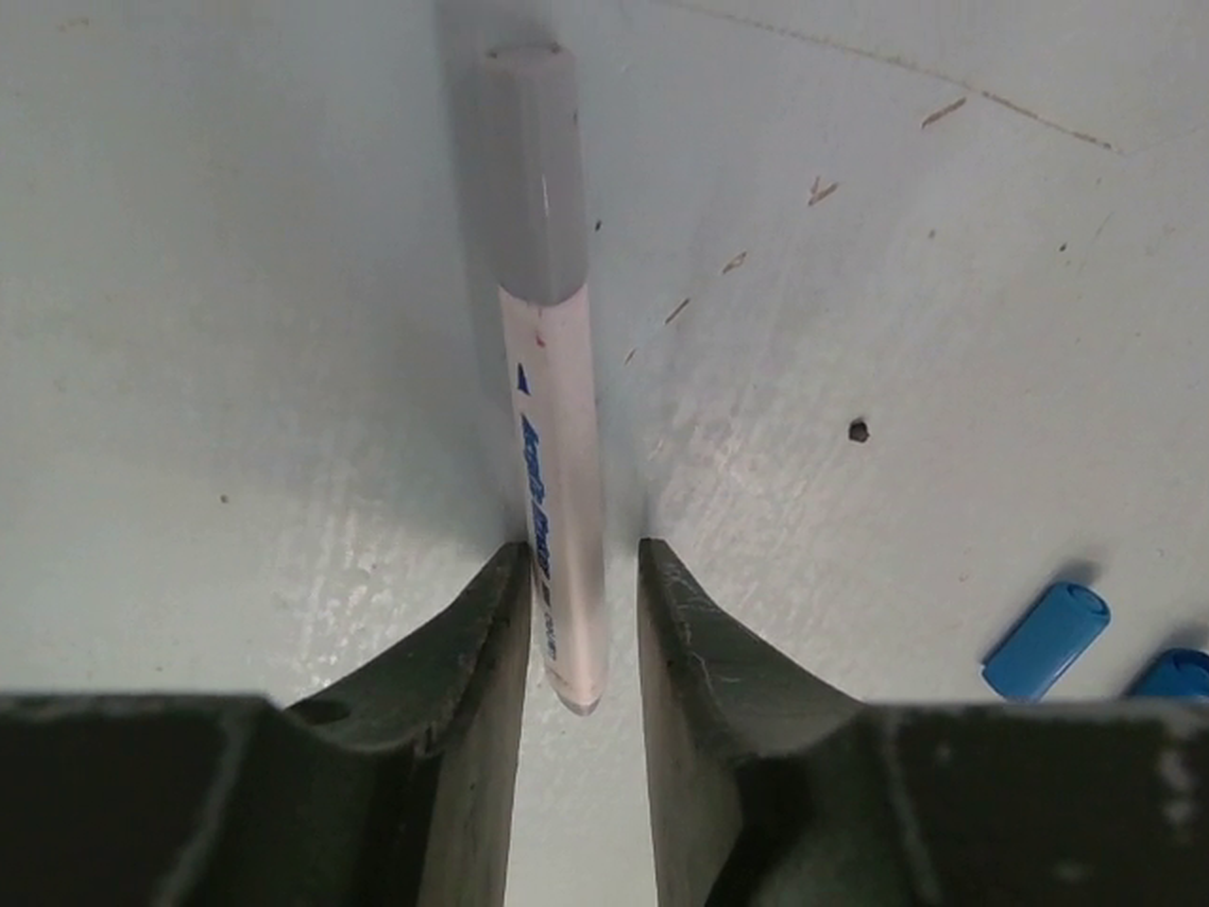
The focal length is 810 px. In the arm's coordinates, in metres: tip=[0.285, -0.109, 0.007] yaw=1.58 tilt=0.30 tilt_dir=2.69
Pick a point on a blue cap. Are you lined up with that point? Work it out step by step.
Blue cap: at (1062, 622)
Where the gripper would land: (579, 551)
Error right in the image ≈ 0.106 m
Error up in the image ≈ -0.031 m
Image right, in the arm's axes = (cos(yaw), sin(yaw)) = (cos(1.58), sin(1.58)) = (-0.009, 1.000)
Image up, in the arm's axes = (-sin(yaw), cos(yaw)) = (-1.000, -0.009)
Move = error right × image right + error up × image up = 0.106 × (-0.009, 1.000) + (-0.031) × (-1.000, -0.009) = (0.030, 0.106) m
Target = tip + move = (0.285, -0.109) + (0.030, 0.106) = (0.315, -0.003) m
Distance to move = √(0.030² + 0.106²) = 0.110 m
Lined up (within 0.02 m)? 0.110 ≥ 0.02, so no
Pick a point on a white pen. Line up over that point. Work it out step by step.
White pen: at (529, 74)
Where the gripper would land: (579, 551)
Error right in the image ≈ -0.006 m
Error up in the image ≈ 0.081 m
Image right, in the arm's axes = (cos(yaw), sin(yaw)) = (cos(1.58), sin(1.58)) = (-0.009, 1.000)
Image up, in the arm's axes = (-sin(yaw), cos(yaw)) = (-1.000, -0.009)
Move = error right × image right + error up × image up = -0.006 × (-0.009, 1.000) + 0.081 × (-1.000, -0.009) = (-0.081, -0.007) m
Target = tip + move = (0.285, -0.109) + (-0.081, -0.007) = (0.204, -0.116) m
Distance to move = √((-0.081)² + (-0.007)²) = 0.081 m
Lined up before moving (within 0.02 m)? 0.081 ≥ 0.02, so no
